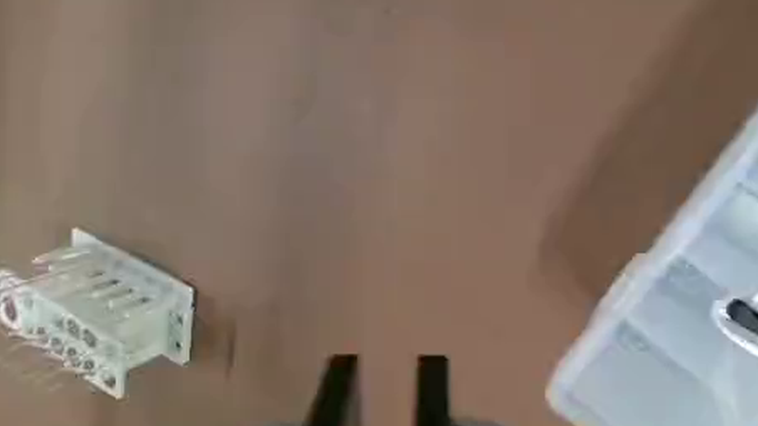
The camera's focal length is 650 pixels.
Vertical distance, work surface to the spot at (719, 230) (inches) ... 4.2
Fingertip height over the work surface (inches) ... 14.8
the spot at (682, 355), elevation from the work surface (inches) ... 4.2
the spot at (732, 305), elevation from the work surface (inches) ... 4.3
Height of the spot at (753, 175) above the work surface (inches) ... 4.0
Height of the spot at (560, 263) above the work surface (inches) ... 0.0
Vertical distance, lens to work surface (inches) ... 19.7
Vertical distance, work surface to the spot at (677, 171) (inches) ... 0.0
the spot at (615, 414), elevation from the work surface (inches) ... 4.2
